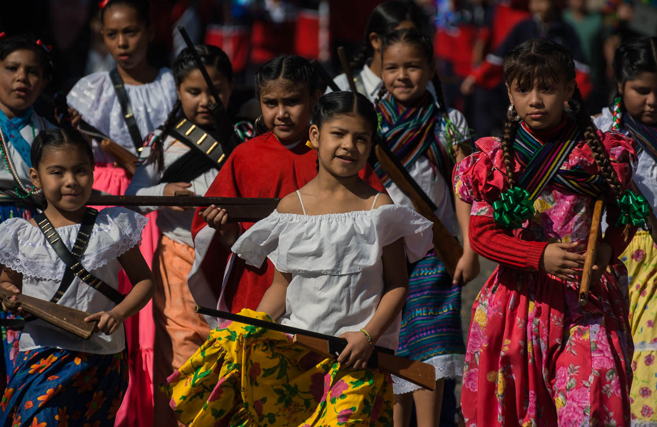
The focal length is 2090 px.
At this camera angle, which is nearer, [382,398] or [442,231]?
[382,398]

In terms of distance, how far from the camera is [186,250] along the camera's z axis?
10.6 metres

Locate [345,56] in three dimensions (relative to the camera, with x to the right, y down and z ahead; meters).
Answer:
(0.08, -0.77, 10.23)

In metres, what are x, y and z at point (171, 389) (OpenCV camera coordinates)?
(-0.59, 0.66, 7.79)

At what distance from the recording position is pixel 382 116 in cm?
1068

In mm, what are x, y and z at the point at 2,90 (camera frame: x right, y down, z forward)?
(-1619, -613, 10367)

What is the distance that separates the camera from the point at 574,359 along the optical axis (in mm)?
7852

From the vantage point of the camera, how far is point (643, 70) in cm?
1027

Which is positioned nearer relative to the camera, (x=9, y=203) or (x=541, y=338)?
(x=541, y=338)

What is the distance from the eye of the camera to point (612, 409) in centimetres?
769

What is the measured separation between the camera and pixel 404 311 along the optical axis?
10.6 m

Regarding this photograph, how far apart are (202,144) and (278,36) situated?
20643 mm

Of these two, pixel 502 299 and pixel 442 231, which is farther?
pixel 442 231

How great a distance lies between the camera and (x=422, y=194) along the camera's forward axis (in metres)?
10.3

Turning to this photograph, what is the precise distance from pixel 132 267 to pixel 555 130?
81.6 inches

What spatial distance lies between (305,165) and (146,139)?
180 centimetres

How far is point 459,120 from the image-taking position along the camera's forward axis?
10.7 meters

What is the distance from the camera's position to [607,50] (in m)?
29.0

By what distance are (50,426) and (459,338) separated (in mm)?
2601

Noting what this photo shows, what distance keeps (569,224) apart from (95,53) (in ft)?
61.0

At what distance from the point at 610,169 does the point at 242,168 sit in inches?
83.2
